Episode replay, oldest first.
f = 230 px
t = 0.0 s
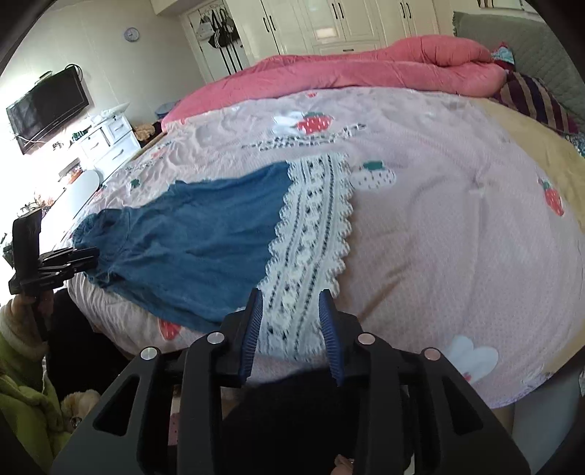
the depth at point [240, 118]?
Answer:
about 60.6 centimetres
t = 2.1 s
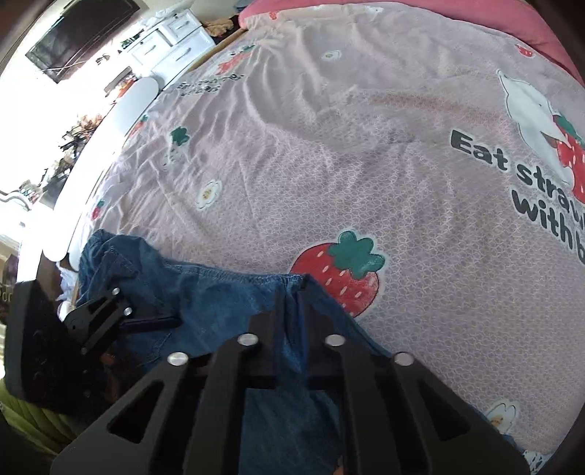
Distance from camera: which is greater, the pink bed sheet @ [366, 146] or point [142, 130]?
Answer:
point [142, 130]
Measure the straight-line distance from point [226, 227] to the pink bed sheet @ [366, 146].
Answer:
about 13.3 centimetres
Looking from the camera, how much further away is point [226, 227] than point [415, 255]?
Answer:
about 7.0 centimetres
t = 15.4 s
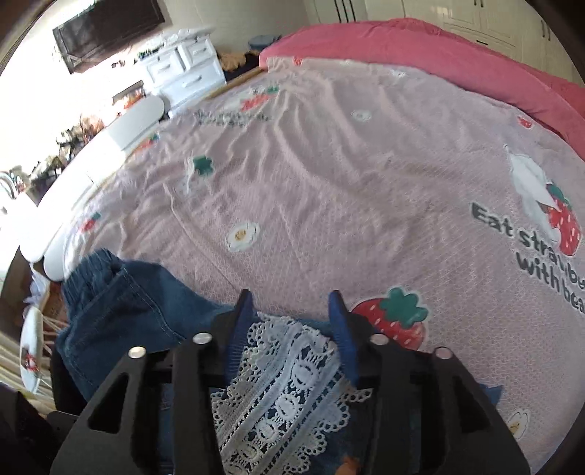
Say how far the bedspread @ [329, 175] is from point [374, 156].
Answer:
about 6.1 centimetres
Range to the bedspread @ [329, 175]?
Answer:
about 22.8 centimetres
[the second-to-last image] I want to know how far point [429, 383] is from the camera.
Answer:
about 5.1 centimetres
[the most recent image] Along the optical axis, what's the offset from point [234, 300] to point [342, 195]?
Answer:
about 3.4 centimetres
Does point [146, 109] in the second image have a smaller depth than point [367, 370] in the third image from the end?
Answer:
nope
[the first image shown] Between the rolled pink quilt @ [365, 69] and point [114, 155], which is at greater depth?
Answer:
point [114, 155]
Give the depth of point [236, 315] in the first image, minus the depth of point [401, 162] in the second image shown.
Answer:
-4.7 centimetres
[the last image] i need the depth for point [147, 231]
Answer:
about 25.8 centimetres
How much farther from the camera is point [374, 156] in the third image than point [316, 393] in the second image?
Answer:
13.0 centimetres
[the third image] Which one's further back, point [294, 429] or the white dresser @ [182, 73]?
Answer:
the white dresser @ [182, 73]
